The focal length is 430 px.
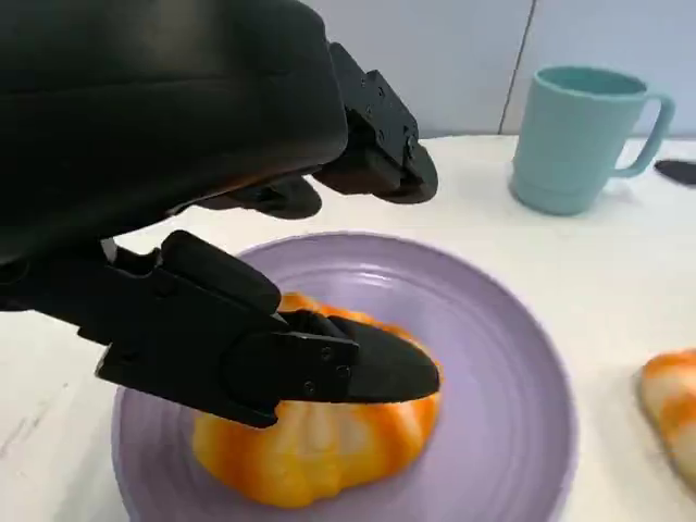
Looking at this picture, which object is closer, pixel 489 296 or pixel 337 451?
pixel 337 451

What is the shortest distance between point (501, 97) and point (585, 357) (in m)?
0.281

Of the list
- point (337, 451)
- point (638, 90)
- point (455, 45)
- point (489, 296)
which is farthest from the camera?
point (455, 45)

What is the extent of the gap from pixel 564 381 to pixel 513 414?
2.6 centimetres

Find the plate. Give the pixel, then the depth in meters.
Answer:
[512, 358], 0.202 meters

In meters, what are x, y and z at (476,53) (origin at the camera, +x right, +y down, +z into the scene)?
(0.109, -0.187, 0.378)

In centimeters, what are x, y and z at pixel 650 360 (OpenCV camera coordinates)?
(14.0, 4.6, 19.9)

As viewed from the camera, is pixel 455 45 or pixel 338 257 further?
pixel 455 45

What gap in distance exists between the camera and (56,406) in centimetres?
19.3

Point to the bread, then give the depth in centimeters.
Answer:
[325, 446], 15.6 centimeters

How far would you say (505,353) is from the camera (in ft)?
0.672

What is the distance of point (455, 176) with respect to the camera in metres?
0.368

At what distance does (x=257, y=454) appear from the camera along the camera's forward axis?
0.152 metres

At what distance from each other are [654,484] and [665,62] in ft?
1.257

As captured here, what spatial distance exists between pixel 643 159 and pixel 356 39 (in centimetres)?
24.8

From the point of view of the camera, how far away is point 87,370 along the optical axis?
210 millimetres

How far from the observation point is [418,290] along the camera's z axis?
0.244 meters

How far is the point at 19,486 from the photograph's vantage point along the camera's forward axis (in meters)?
0.167

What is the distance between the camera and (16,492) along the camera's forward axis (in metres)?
0.165
